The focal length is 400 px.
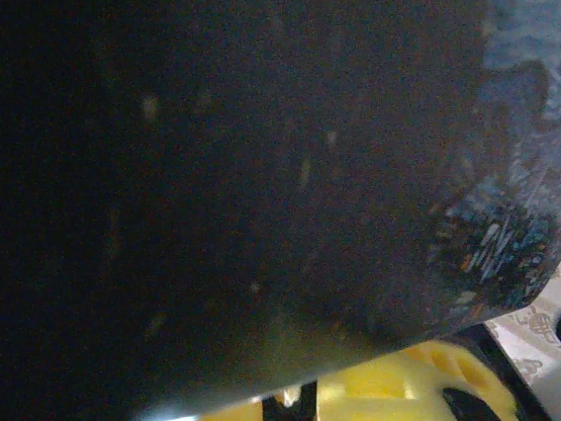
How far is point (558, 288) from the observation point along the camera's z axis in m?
0.544

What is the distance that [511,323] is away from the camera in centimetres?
57.2

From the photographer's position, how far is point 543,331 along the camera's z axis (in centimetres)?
55.2

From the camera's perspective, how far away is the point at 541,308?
21.82 inches
